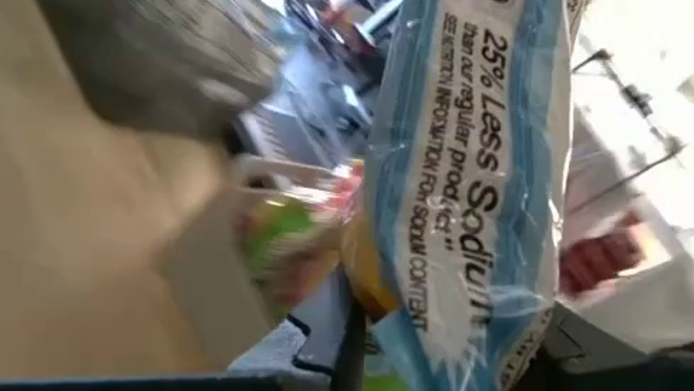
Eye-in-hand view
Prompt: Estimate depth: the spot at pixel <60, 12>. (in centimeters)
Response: 32.8 cm

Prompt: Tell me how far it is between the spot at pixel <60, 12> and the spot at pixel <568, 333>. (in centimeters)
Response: 37.8 cm

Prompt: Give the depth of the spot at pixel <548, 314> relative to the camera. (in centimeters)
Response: 6.6 cm

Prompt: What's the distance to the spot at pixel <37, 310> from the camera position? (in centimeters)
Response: 21.6 cm

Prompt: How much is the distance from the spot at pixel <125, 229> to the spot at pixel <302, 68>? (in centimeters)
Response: 368.1 cm

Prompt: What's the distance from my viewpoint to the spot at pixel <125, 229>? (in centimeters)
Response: 28.4 cm

